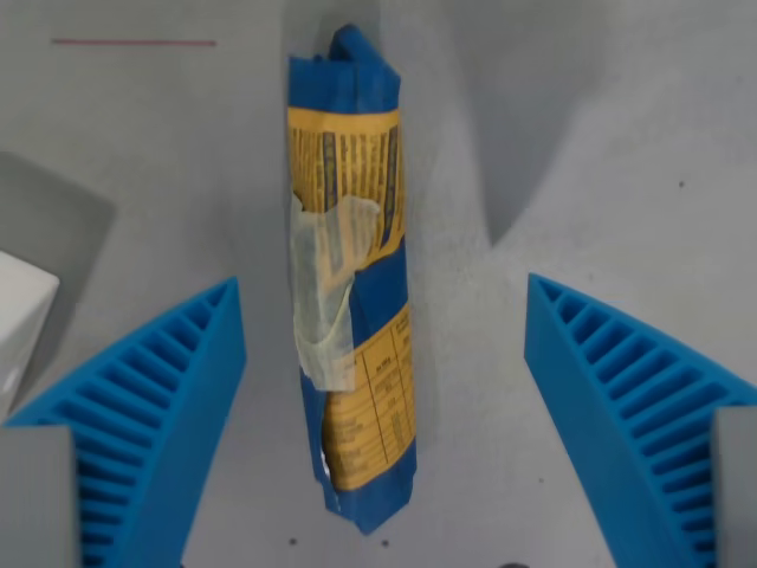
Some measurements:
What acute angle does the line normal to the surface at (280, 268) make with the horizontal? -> around 90°
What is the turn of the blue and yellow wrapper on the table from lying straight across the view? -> around 86°
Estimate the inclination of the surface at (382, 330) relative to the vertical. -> around 39°
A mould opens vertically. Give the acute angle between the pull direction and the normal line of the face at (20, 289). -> around 89°
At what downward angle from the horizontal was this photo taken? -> around 64°
